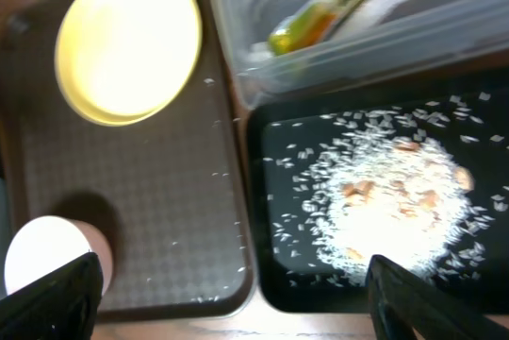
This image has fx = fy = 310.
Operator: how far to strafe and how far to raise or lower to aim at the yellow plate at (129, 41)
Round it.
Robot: Left: 12 cm, then up: 6 cm.
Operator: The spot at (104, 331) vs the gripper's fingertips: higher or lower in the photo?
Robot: Lower.
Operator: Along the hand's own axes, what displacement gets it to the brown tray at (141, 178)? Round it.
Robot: Left: 10 cm, then down: 9 cm, then forward: 24 cm.
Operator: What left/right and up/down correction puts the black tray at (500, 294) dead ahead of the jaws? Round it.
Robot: Right: 23 cm, then down: 13 cm.
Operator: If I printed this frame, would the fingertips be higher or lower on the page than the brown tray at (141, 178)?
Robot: Lower.
